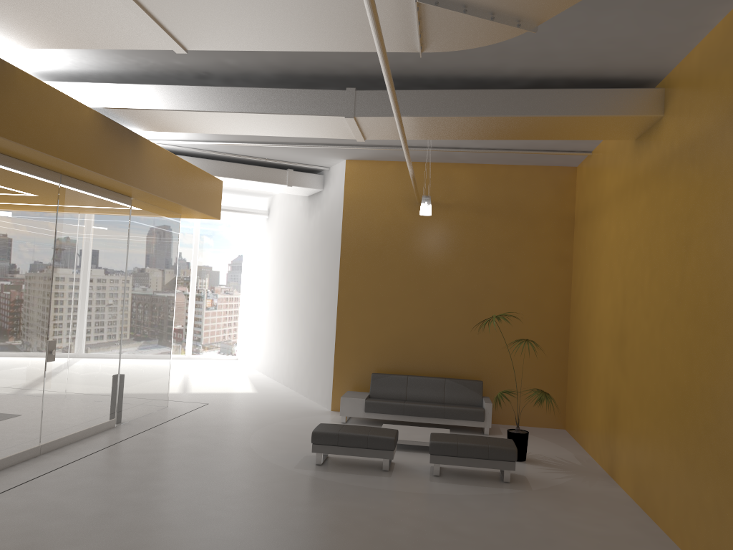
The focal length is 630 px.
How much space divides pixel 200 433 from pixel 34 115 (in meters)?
4.76

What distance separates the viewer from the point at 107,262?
28.2 feet

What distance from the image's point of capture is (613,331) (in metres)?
8.06

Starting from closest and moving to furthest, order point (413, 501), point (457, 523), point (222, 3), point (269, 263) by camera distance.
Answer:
point (222, 3) → point (457, 523) → point (413, 501) → point (269, 263)

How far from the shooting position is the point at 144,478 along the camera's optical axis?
6.68 meters

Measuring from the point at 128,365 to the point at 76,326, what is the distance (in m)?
1.53

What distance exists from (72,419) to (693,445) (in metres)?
6.98

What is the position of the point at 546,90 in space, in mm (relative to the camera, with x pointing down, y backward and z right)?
(-1957, -6739, 1911)

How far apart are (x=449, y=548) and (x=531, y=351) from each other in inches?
240

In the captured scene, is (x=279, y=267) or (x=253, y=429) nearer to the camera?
(x=253, y=429)

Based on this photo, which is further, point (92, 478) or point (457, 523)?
point (92, 478)

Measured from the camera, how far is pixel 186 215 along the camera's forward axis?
11.1 m

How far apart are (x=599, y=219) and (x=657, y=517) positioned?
437 cm

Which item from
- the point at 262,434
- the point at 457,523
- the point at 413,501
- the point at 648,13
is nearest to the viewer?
the point at 648,13

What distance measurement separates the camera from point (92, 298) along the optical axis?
27.2ft

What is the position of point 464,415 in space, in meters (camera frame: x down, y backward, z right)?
(2.19, -9.92, 1.53)

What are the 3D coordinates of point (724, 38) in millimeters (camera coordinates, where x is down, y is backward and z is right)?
(-1939, -5202, 2930)

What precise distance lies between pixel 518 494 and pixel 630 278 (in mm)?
2810

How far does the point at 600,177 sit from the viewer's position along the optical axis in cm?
922

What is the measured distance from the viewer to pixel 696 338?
17.9 ft

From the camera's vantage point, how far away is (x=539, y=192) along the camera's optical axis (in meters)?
11.0

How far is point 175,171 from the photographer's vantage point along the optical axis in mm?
9401

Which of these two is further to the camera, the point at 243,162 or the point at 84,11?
the point at 243,162
